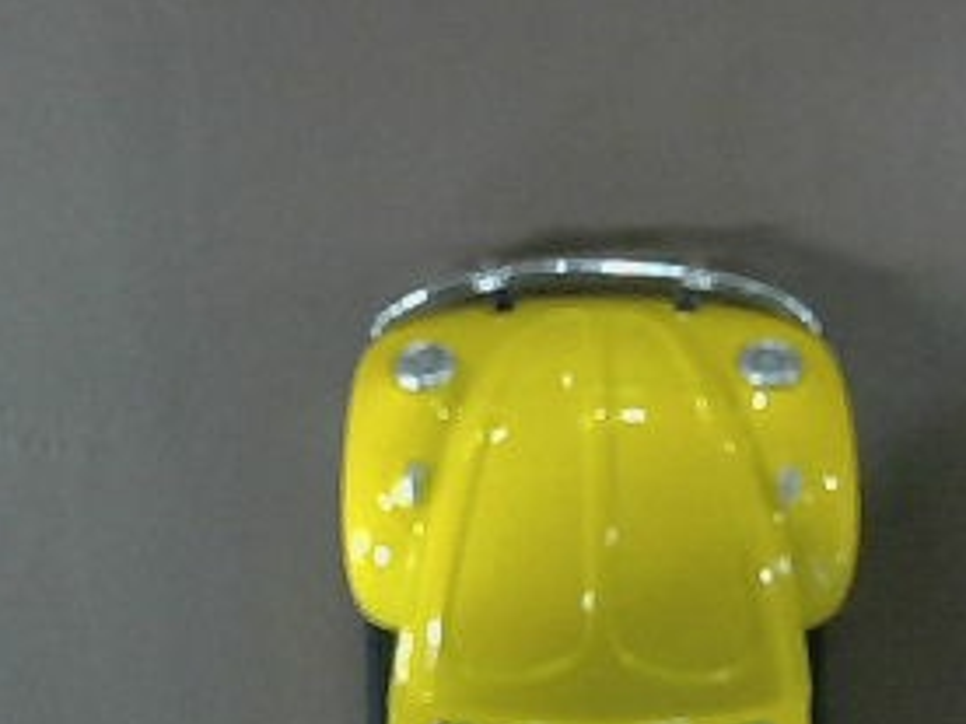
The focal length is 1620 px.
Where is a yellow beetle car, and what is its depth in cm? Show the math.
Position in the image: (600, 494)
Opposite edges: (386, 696), (810, 696)
Size in pixels = 810 − 386 = 424 px
Physical size ≈ 3.7 cm
Distance = focal length × physical size / size in pixels = 1620 × 3.7 / 424 = 14.1 cm
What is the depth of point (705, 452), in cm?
14.3
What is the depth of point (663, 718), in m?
0.139
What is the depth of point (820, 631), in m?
0.159
